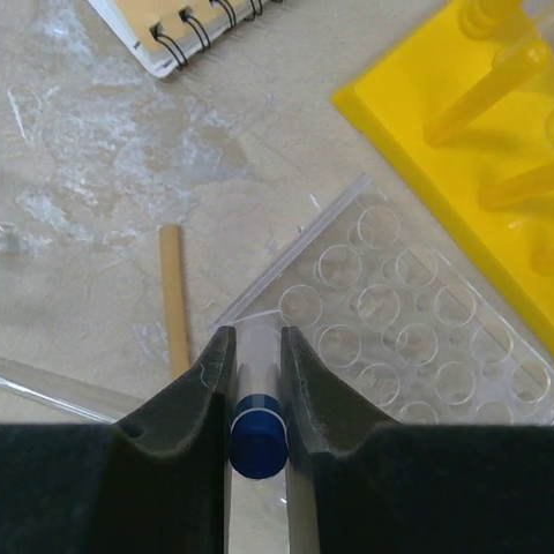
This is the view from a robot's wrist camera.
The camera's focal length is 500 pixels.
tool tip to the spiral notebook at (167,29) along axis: 4.3 in.
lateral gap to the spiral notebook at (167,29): Left by 1.4 in.
